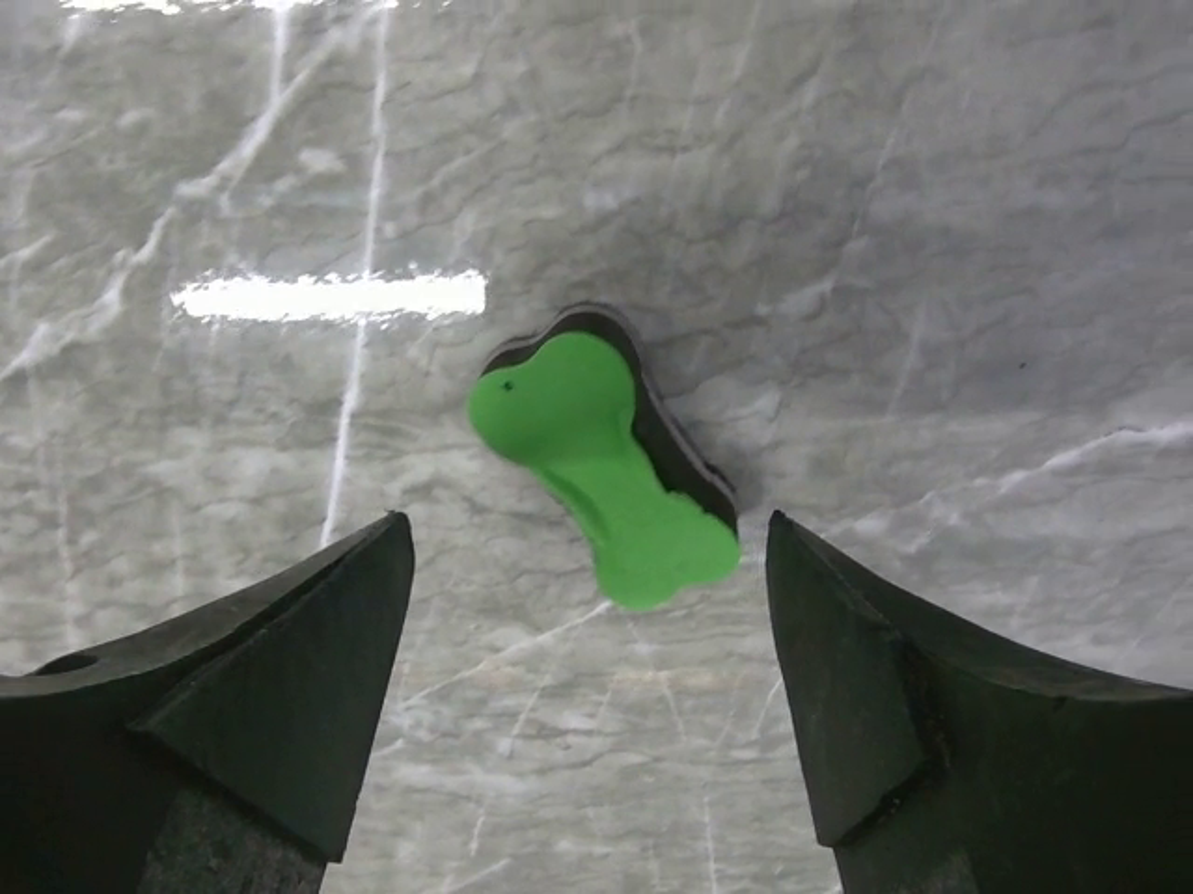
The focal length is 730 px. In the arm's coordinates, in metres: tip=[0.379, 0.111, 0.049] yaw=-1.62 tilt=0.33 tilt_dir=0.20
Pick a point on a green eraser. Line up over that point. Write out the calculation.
Green eraser: pixel (601, 462)
Where the gripper would land: (595, 484)
Offset right in the image ≈ 0.001 m
Offset up in the image ≈ 0.006 m
Image right, in the arm's axes = (cos(yaw), sin(yaw)) = (cos(-1.62), sin(-1.62)) = (-0.049, -0.999)
Image up, in the arm's axes = (-sin(yaw), cos(yaw)) = (0.999, -0.049)
Move = offset right × image right + offset up × image up = 0.001 × (-0.049, -0.999) + 0.006 × (0.999, -0.049) = (0.006, -0.001) m
Target = tip + move = (0.379, 0.111) + (0.006, -0.001) = (0.385, 0.110) m
Length of the move = √(0.006² + (-0.001)²) = 0.006 m
Lined up to begin with (within 0.02 m)? 0.006 < 0.02, so yes
